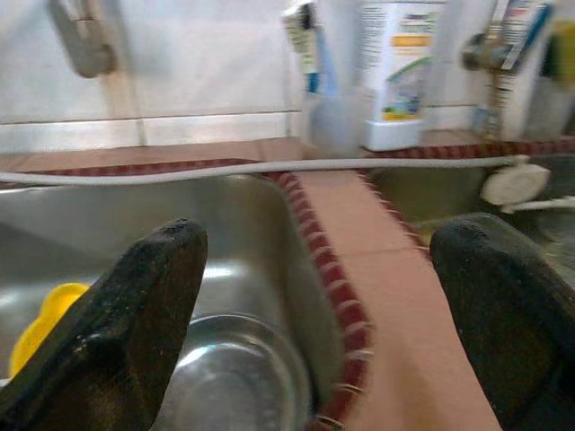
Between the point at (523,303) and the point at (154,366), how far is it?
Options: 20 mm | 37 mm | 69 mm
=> 69 mm
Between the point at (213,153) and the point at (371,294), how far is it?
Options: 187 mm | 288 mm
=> 288 mm
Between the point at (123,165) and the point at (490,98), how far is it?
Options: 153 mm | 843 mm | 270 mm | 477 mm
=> 477 mm
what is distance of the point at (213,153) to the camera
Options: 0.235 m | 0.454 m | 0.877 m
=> 0.454 m
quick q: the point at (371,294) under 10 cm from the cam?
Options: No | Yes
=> No
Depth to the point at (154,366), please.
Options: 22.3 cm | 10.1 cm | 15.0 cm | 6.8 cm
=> 6.8 cm
